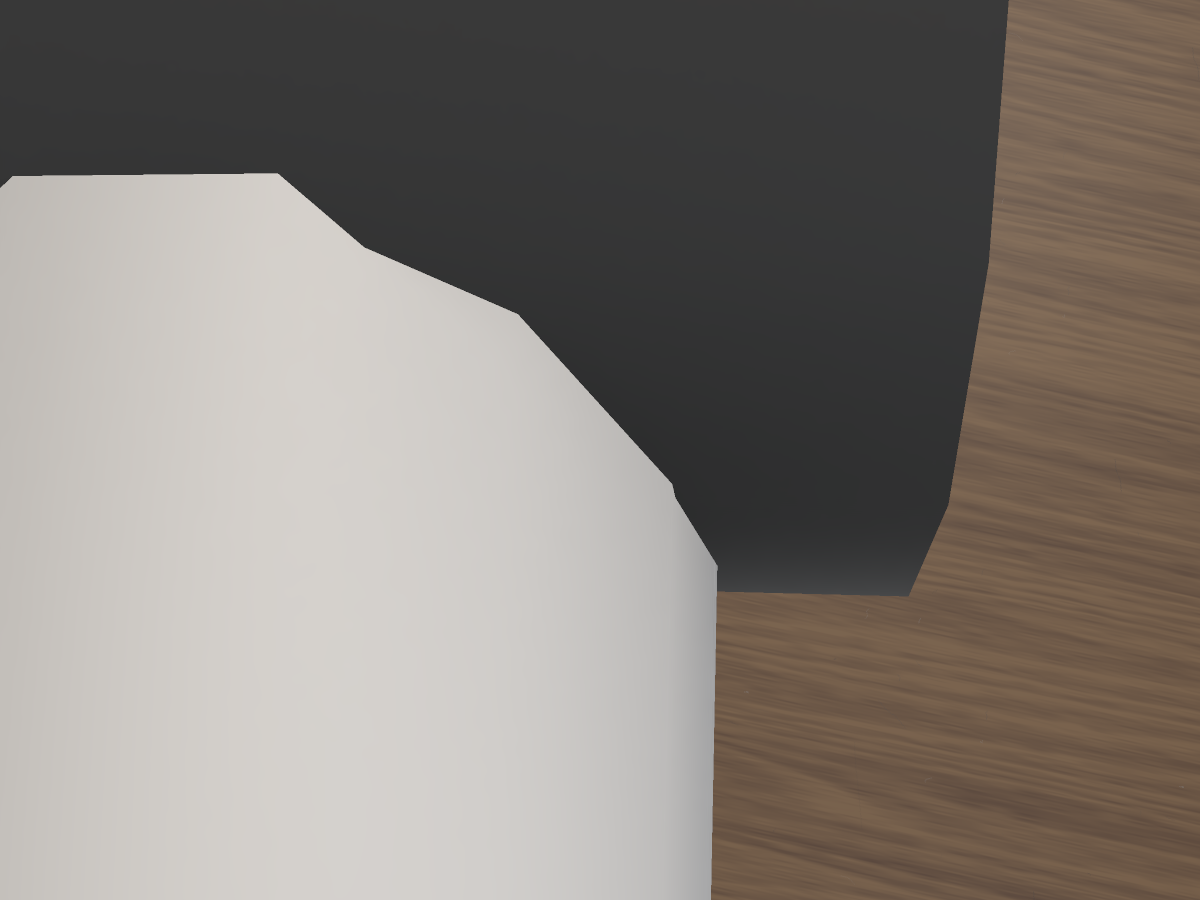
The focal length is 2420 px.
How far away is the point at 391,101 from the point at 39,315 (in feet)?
0.093

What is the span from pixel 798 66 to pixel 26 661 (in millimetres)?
66

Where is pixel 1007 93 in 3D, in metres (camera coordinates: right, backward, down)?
(0.229, -1.356, -0.200)

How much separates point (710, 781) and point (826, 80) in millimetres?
61

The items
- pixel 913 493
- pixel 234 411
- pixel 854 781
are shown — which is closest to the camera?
pixel 234 411

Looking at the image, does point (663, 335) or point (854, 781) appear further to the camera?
point (854, 781)

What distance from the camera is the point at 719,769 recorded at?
1302mm

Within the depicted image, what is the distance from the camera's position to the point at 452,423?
0.559 ft

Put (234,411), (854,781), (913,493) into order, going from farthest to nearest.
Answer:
(854,781), (913,493), (234,411)

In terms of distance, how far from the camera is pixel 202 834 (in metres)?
0.157

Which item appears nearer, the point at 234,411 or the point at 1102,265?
the point at 234,411

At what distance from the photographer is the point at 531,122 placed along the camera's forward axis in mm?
168

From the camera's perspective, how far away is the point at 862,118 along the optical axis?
6.59 inches

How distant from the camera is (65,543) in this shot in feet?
0.533

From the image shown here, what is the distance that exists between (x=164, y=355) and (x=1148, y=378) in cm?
121.5

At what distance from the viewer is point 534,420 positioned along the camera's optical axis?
0.572 ft

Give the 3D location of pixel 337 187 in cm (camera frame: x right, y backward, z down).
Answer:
(-1.8, -16.9, -1.8)

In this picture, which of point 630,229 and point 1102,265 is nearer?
point 630,229

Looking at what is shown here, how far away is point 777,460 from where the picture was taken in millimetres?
184

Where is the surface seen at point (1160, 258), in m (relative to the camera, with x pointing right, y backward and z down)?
(0.312, -1.343, -0.106)

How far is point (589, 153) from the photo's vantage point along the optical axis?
0.552 feet
